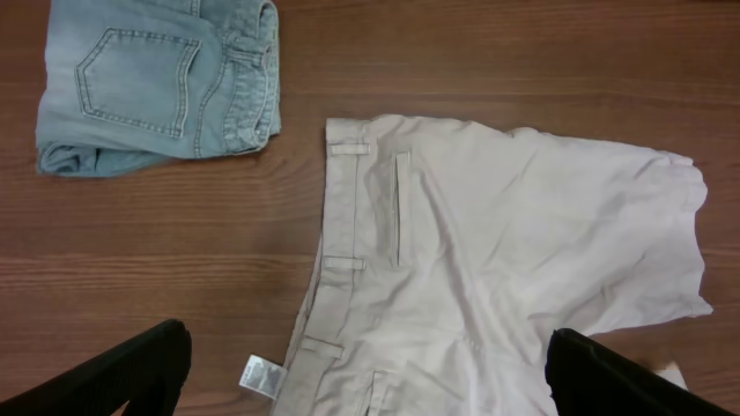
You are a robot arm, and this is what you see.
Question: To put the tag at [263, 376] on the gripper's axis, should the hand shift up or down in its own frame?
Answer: In the tool frame, the vertical direction toward the tag at [263, 376] is down.

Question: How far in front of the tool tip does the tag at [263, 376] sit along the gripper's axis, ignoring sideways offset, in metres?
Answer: 0.24 metres more.

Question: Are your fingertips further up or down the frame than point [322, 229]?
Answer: The fingertips are further down in the frame.

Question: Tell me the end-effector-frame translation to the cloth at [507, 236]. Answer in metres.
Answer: You'd move 0.18 metres right, 0.18 metres down and 0.36 metres forward.

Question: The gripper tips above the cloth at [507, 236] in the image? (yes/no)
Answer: No.

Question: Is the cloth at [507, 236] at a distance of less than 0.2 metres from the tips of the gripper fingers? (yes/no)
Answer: no

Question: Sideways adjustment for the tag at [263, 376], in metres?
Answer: About 0.13 metres left, I think.

